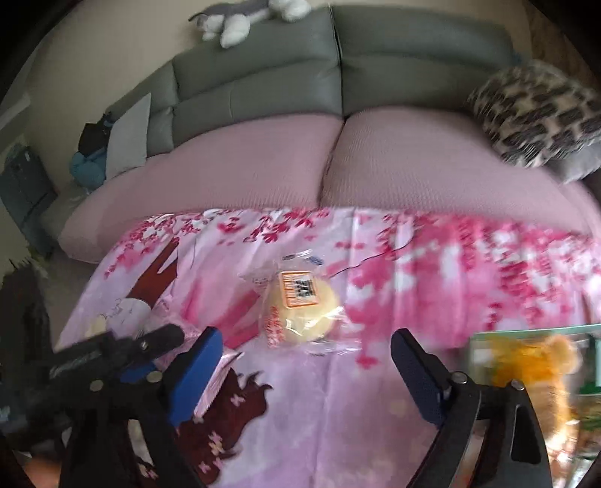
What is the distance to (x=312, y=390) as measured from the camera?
16.0cm

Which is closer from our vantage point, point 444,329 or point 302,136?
point 444,329

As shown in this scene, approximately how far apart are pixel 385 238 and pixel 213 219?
0.25 m

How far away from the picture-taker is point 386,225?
25.8 cm

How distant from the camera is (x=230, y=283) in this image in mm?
241

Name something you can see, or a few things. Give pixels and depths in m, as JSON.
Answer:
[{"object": "bun", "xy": [301, 308], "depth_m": 0.160}]

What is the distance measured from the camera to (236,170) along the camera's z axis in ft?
1.48

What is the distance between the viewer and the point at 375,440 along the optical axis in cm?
12.5

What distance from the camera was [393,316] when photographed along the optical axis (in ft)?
0.60

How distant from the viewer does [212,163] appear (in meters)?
0.51

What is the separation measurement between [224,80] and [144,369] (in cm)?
104.0

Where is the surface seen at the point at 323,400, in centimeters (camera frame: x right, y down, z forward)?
(1.4, 10.3, 15.3)

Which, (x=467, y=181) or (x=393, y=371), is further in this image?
(x=467, y=181)

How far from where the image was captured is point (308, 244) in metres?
0.26

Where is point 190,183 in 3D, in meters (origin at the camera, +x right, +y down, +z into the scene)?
(-0.264, -0.187, 0.462)

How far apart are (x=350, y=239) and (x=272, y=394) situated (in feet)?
0.57

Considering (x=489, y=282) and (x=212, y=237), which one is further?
(x=212, y=237)

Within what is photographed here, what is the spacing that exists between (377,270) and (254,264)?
13.2 centimetres
